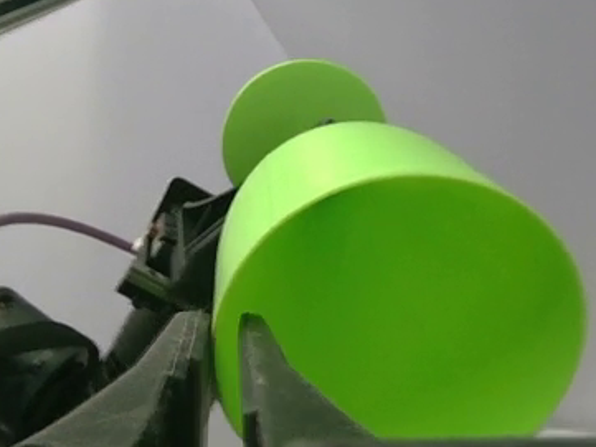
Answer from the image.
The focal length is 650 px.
The distance between the lens and the spot at (568, 129) is 0.708 m.
Looking through the camera, the spot at (71, 116) is about 0.890 m away.
The estimated distance from the spot at (540, 12) to the spot at (463, 282) is 0.566 m.
Comparing how far the spot at (463, 282) and the spot at (231, 312) are from the camera, the farther is the spot at (463, 282).
The additional distance from the camera to the spot at (236, 76), beyond the spot at (581, 9), is 0.376 m.
The z-distance from the camera to the spot at (540, 12) is 0.654 m.
